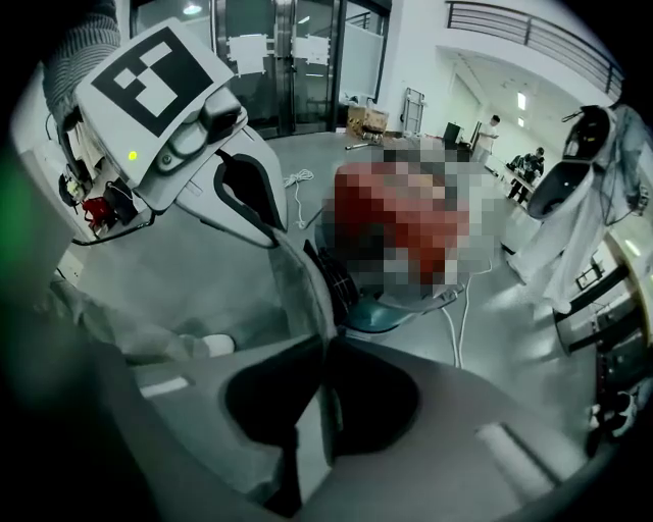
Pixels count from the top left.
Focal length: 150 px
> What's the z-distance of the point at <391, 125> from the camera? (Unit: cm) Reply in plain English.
226.8 centimetres, roughly.
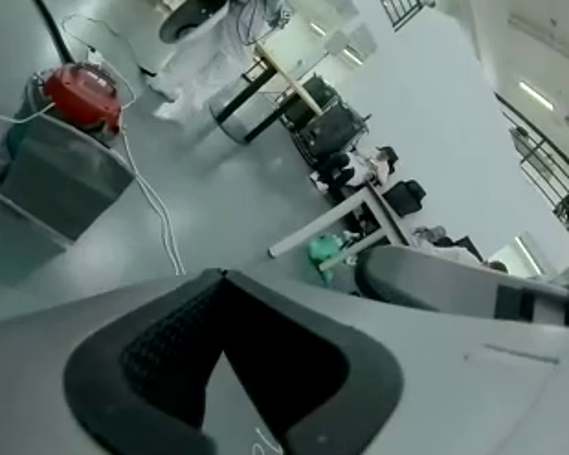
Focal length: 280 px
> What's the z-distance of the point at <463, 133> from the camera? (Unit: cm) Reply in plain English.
417.8 centimetres, roughly.
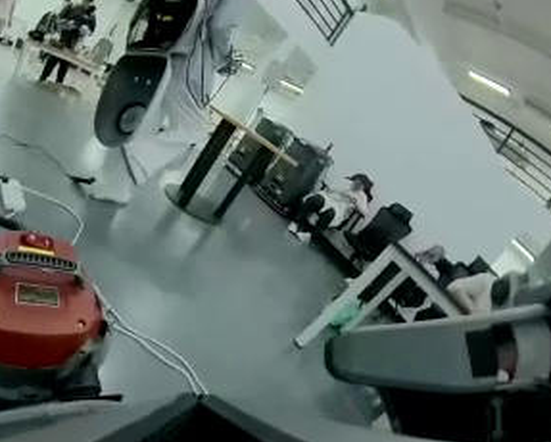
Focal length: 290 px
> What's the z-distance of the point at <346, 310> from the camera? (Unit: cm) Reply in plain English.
219.9 centimetres, roughly.
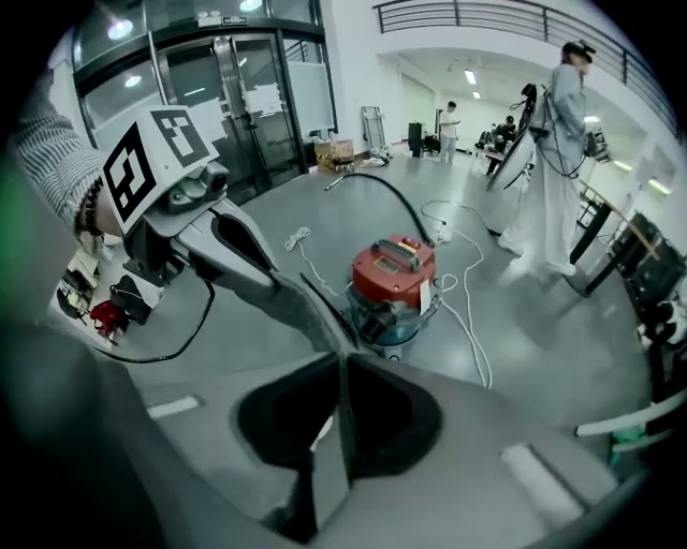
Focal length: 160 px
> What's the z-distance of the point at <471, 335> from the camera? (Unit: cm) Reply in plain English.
66.3 centimetres, roughly.
